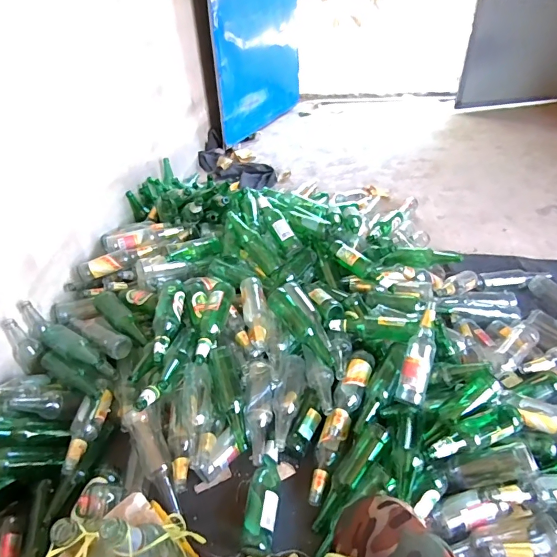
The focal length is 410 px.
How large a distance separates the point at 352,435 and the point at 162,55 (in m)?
1.900

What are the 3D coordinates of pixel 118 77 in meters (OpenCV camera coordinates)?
(-0.638, -0.801, 1.644)

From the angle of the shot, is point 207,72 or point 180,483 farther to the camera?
point 207,72

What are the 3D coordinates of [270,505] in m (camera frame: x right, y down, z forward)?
(-0.016, 0.489, 0.888)

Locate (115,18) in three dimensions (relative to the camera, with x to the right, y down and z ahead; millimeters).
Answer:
(-644, -1025, 1624)

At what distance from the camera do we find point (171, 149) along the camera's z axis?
2075mm

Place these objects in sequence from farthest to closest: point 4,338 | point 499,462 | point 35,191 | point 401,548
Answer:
point 35,191, point 4,338, point 499,462, point 401,548

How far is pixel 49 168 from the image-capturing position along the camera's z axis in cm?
129.0

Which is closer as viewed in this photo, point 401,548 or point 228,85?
point 401,548

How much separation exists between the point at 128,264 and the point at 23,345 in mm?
393

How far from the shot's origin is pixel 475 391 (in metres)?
1.029

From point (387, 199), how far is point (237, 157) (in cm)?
99.0

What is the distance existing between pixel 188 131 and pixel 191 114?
117mm

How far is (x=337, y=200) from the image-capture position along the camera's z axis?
191.2cm

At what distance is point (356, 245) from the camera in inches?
60.62

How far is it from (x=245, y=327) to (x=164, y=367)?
288 millimetres

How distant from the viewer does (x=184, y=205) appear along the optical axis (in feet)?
4.898

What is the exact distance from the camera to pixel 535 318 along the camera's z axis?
51.98 inches

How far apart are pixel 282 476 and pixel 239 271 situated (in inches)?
25.97

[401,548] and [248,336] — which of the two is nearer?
[401,548]

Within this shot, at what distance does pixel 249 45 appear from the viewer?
2.523 metres

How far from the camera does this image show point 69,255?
136.3 cm

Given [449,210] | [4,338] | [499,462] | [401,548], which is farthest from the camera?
[449,210]
